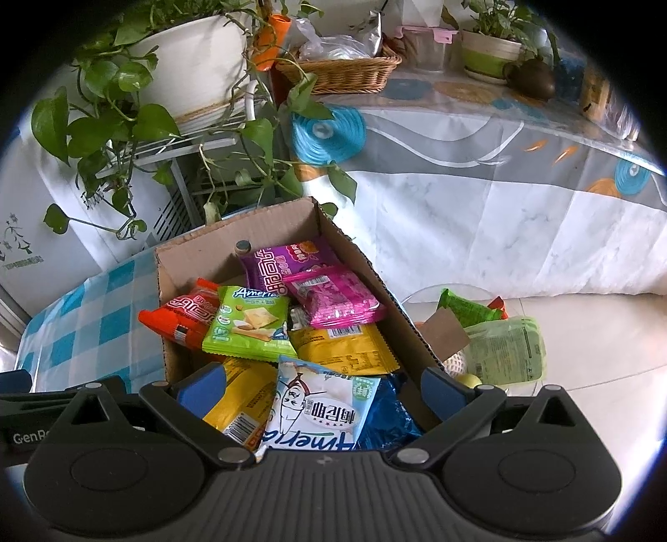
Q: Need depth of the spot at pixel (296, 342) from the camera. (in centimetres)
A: 24.1 centimetres
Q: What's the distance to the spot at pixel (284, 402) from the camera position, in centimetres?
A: 18.0 centimetres
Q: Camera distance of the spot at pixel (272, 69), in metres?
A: 0.395 metres
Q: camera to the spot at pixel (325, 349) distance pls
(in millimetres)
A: 231 millimetres
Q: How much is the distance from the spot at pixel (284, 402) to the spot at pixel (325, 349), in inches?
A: 2.4 inches
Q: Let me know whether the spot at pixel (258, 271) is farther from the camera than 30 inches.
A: No
